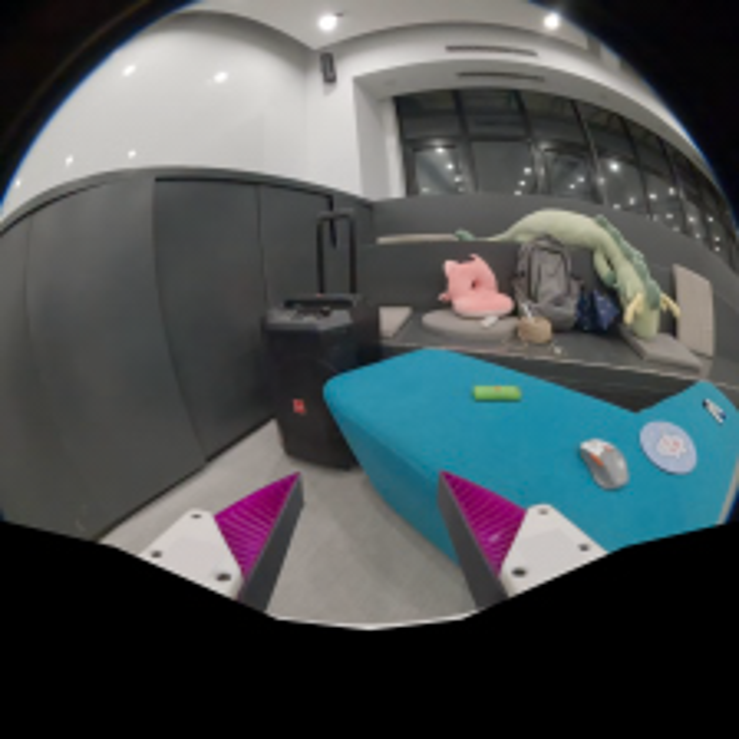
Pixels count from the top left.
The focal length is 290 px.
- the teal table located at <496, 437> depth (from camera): 48 centimetres
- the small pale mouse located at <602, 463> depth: 32 centimetres
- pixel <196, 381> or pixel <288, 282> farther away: pixel <288, 282>
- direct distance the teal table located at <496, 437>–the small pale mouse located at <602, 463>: 21 centimetres
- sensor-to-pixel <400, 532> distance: 77 centimetres
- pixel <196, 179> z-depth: 73 centimetres
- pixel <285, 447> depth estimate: 106 centimetres
